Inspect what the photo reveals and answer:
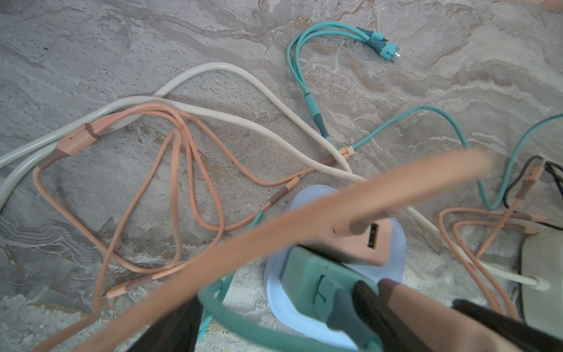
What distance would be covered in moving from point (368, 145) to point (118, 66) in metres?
0.25

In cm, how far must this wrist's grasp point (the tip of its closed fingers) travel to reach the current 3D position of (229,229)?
8.1

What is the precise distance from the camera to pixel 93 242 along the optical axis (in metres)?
0.15

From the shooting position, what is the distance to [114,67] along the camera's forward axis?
0.18 meters

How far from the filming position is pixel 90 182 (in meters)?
0.16

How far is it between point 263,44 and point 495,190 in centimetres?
28.5

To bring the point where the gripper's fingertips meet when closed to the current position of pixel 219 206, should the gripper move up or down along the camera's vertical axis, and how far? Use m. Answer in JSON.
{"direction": "up", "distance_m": 0.029}

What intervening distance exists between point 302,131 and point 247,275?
0.427 feet

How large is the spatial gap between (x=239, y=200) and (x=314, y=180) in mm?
71

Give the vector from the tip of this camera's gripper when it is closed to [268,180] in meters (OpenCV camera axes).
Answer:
(-0.006, -0.050, 0.084)

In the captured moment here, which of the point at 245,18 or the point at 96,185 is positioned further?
the point at 245,18

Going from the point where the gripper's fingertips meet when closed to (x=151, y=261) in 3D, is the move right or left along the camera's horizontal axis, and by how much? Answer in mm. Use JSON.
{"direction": "left", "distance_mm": 97}

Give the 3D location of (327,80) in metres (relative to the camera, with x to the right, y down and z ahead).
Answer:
(0.053, -0.097, 0.207)

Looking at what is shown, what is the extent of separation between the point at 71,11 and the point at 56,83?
7.1 cm

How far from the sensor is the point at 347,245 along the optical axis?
0.10m

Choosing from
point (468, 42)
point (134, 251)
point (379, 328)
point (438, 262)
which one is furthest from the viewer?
point (468, 42)

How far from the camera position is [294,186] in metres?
0.18

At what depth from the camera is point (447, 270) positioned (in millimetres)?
186

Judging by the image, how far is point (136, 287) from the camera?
147 mm

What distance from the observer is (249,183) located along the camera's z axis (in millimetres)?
176

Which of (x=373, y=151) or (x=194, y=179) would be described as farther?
(x=373, y=151)

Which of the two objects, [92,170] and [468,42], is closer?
[92,170]

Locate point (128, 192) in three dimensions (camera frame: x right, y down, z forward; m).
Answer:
(-0.120, 0.010, 0.161)

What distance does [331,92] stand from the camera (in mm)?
205

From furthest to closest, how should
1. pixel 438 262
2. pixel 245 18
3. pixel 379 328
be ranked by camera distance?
pixel 245 18 → pixel 438 262 → pixel 379 328

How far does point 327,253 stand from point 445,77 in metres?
0.26

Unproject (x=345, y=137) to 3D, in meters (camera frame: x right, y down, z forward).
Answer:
(0.069, -0.040, 0.198)
